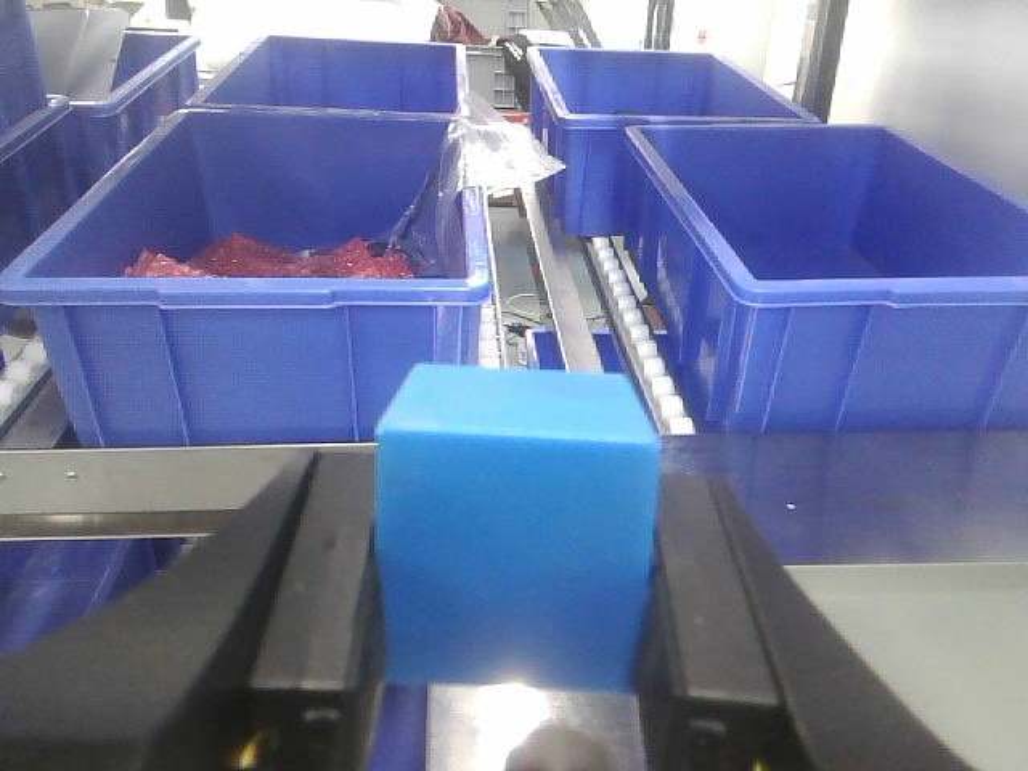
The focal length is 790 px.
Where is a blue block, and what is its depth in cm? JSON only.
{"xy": [519, 474], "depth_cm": 9.2}
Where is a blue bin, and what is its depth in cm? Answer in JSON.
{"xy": [840, 288], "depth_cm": 60.8}
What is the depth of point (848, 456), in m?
0.64
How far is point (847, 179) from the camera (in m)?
1.03
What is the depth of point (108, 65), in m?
1.19
